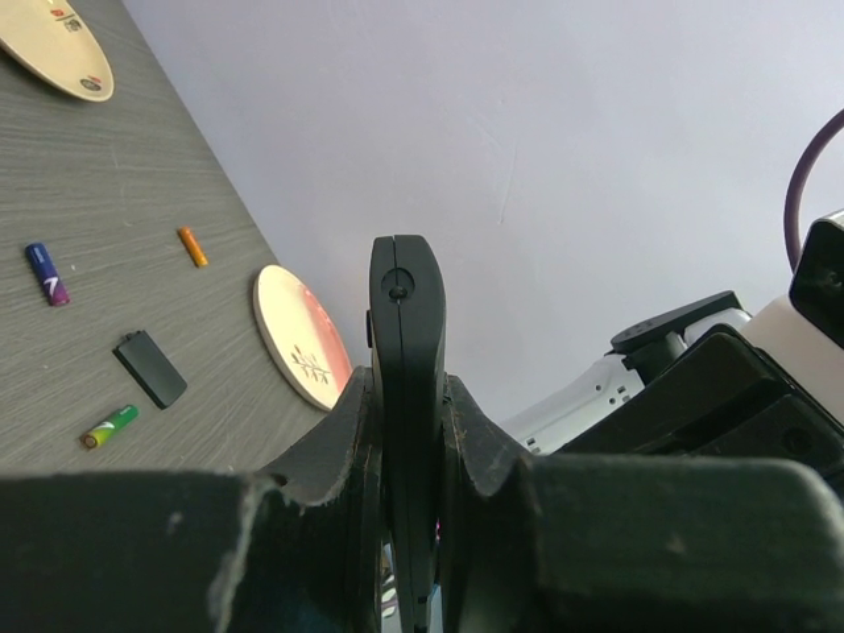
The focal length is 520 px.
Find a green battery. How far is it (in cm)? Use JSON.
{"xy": [127, 414], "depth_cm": 33.5}
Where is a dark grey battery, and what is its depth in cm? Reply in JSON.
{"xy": [139, 352], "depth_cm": 38.0}
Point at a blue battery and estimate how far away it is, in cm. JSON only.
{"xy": [45, 271], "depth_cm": 33.2}
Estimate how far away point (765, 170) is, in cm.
72.4
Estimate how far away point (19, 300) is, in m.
0.312
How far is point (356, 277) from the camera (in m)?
0.786
